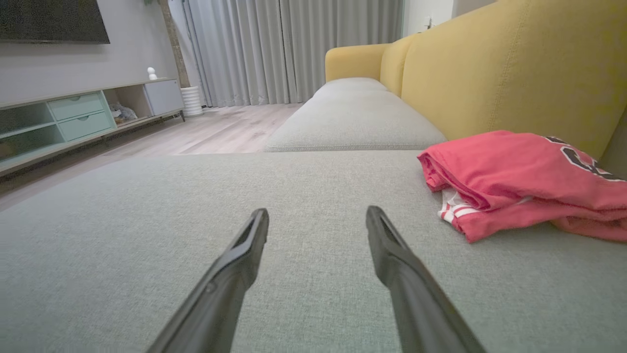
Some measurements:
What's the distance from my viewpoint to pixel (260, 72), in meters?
approx. 3.602m
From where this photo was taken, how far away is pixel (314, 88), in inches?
approx. 141.9in
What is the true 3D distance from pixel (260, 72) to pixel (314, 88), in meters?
approx. 0.842m
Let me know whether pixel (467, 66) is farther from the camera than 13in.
yes
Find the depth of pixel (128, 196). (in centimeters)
approx. 36.4cm
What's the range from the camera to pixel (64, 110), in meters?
approx. 1.655m
